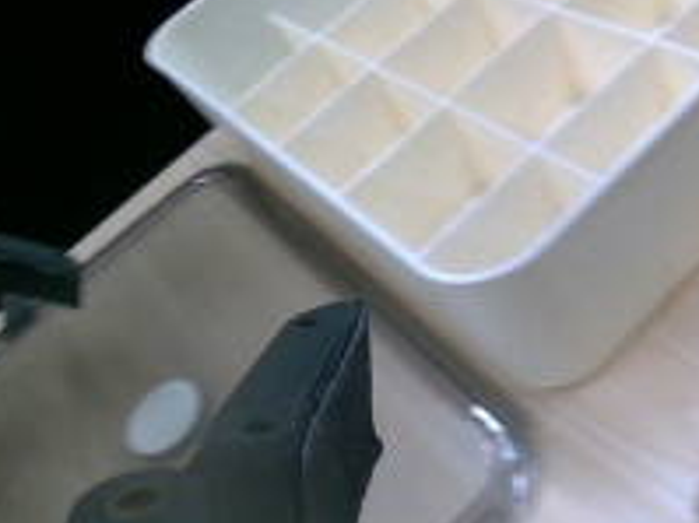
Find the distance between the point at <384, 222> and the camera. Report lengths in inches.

Maybe 12.6in.

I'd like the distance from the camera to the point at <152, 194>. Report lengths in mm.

486mm from the camera.

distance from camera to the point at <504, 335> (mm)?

It's about 230mm away.

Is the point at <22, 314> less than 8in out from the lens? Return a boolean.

false

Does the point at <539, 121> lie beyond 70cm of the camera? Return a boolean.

false

